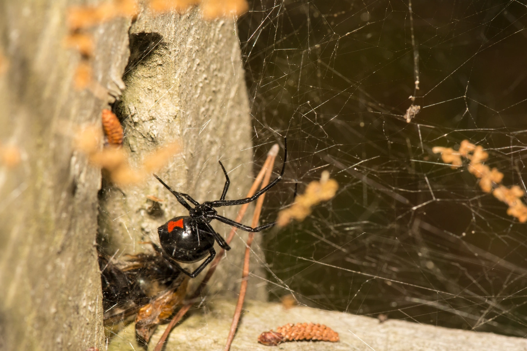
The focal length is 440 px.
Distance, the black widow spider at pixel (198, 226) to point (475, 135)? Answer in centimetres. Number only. 7.2
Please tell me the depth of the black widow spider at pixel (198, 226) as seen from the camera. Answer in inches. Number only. 3.4
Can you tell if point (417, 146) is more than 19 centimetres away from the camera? nope
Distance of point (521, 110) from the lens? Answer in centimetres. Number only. 10.9
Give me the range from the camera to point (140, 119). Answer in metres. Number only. 0.075
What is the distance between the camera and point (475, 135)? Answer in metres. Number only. 0.110
